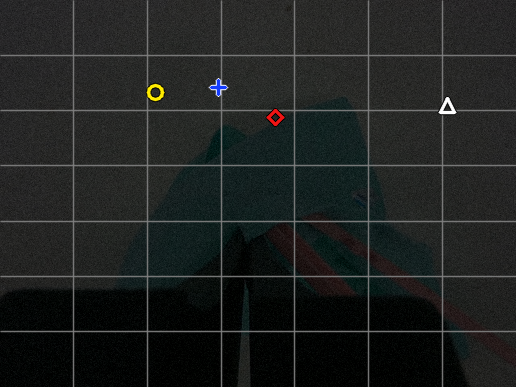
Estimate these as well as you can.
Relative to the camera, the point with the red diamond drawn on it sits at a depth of 326 mm.
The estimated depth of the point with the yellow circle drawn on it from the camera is 320 mm.
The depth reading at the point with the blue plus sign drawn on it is 322 mm.
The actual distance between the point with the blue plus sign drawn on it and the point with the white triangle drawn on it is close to 245 mm.
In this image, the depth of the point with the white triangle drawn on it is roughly 335 mm.
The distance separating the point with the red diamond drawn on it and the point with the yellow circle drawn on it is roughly 126 mm.
